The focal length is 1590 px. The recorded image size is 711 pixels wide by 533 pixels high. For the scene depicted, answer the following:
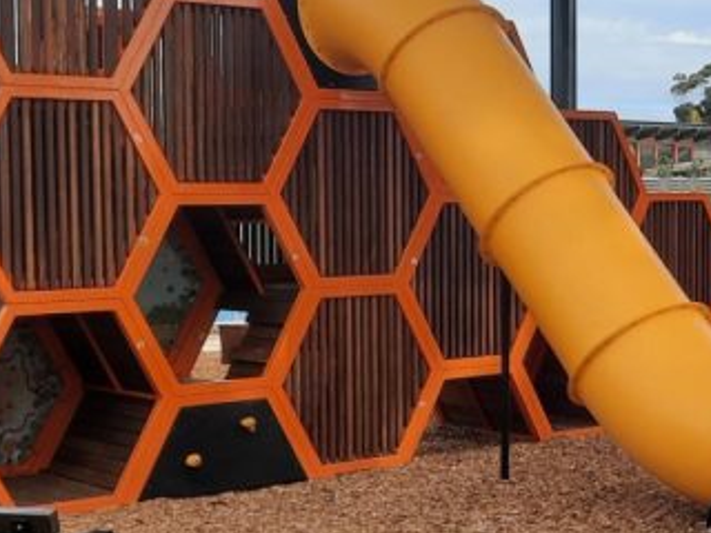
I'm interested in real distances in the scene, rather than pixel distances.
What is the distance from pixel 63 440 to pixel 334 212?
6.67 ft

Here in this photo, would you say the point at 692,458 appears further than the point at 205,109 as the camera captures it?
No

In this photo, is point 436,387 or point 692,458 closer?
point 692,458

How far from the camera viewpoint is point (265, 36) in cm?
898

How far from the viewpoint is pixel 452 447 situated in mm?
10388

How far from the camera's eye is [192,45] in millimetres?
8676

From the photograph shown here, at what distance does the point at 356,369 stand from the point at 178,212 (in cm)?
139

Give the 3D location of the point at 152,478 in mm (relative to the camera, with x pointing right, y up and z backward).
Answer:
(-1080, -1130, -8493)

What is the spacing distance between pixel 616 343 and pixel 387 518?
4.73 ft

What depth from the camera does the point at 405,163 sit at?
9.54 m

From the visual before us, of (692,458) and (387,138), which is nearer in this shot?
(692,458)

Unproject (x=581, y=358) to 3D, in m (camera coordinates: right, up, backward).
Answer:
(1.11, -0.45, -7.77)

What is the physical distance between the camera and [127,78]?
837 centimetres

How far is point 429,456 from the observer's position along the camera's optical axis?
32.4 feet

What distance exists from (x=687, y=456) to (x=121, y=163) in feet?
10.8

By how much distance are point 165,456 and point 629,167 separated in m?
4.18

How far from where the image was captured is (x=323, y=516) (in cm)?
801

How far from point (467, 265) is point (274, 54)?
1.90 m

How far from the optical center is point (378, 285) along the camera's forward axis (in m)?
9.35

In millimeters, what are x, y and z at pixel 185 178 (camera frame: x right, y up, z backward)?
(-918, 475, -8637)

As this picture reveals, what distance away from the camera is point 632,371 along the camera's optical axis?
24.7ft
